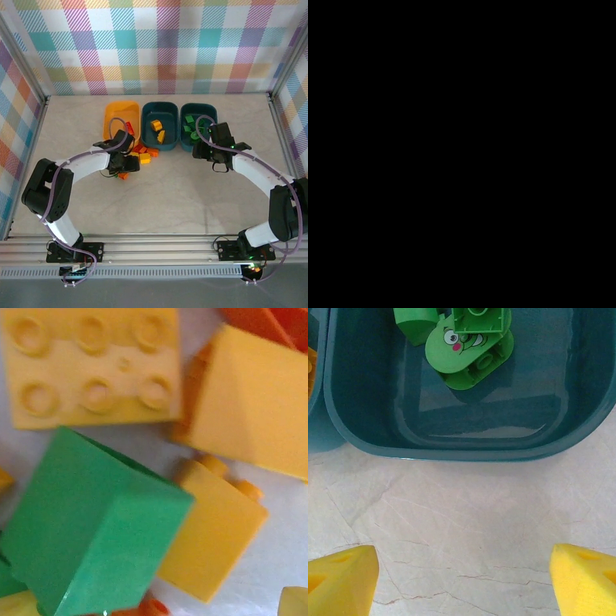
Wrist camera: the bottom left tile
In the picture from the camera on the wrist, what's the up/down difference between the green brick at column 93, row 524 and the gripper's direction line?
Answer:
Up 34 mm
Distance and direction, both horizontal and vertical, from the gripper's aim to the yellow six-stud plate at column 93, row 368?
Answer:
Left 20 mm, then up 63 mm
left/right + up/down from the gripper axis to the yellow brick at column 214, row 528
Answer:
Right 15 mm, then up 15 mm
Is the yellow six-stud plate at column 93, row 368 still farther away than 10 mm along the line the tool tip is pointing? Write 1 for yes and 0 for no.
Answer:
1
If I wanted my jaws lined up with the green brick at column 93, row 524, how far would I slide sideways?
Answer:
Left 17 mm
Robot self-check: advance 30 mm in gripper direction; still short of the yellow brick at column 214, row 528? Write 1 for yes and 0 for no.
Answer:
0
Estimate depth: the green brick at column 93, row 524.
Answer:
Around 70 mm
